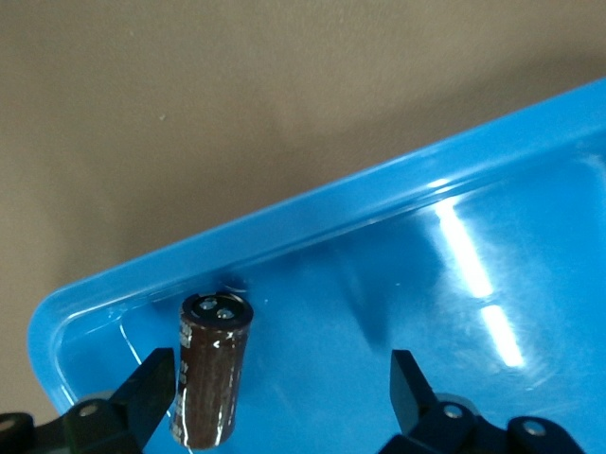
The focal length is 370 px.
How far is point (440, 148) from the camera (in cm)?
10.5
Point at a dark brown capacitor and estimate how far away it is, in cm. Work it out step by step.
Position in the image: (215, 321)
Edge pixels: (180, 368), (240, 373)
Apparent size = √((240 − 180)² + (373 − 368)²) = 60 px
True size ≈ 2.4 cm
Distance from the camera = focal length × true size / apparent size = 370 × 2.4 / 60 = 14.8 cm
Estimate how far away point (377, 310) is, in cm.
15.5
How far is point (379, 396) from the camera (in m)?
0.167
